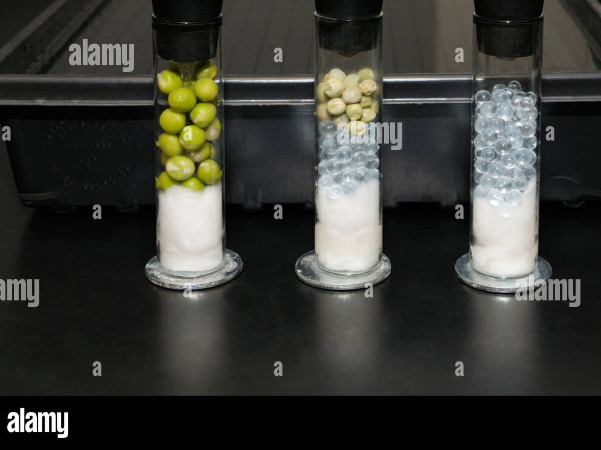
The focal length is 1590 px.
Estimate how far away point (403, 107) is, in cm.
63.0
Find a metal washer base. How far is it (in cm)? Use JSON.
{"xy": [502, 282], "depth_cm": 59.5}
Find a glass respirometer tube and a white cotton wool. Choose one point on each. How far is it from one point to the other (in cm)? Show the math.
Glass respirometer tube: at (505, 136), depth ≈ 58.3 cm
White cotton wool: at (505, 236), depth ≈ 59.1 cm
Difference across the image ≈ 3.7 cm
Depth difference = 59.1 - 58.3 = 0.8 cm
Straight-line distance = √(difference across the image² + depth difference²) = √(3.7² + 0.8²) = 3.8 cm
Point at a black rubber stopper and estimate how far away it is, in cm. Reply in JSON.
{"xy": [508, 15], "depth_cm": 56.3}
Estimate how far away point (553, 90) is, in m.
0.620
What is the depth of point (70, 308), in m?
0.583
